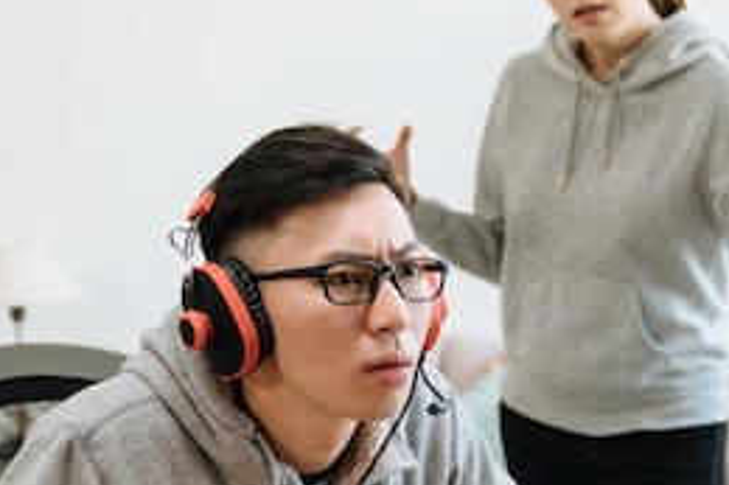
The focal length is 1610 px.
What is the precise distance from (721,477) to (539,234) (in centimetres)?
42

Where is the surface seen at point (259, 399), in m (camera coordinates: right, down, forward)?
(-0.09, 0.14, 1.40)

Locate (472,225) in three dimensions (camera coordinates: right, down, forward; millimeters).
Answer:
(161, -25, 2403)

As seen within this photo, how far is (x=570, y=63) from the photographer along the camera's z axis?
2.30 meters

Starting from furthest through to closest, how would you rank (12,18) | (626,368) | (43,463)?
(12,18)
(626,368)
(43,463)

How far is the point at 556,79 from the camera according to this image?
233 cm

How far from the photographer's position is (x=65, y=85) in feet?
15.0

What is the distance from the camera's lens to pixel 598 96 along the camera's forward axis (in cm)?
225

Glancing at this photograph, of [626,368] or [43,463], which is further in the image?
[626,368]

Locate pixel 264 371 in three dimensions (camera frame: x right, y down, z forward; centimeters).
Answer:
(-9, 11, 139)

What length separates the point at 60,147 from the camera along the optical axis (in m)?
4.56

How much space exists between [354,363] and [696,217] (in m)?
0.95

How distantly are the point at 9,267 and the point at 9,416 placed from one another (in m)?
2.64

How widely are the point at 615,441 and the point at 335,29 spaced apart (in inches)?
104

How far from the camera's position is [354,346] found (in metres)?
1.35

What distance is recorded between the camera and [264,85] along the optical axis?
15.1ft

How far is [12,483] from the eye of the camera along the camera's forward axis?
1.35 meters

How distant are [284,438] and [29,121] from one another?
3295mm

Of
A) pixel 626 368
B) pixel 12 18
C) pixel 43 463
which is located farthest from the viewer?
pixel 12 18

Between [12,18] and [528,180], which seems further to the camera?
[12,18]

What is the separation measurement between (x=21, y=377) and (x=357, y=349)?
0.46 meters

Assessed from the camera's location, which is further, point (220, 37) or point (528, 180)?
point (220, 37)

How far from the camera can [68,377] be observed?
167cm
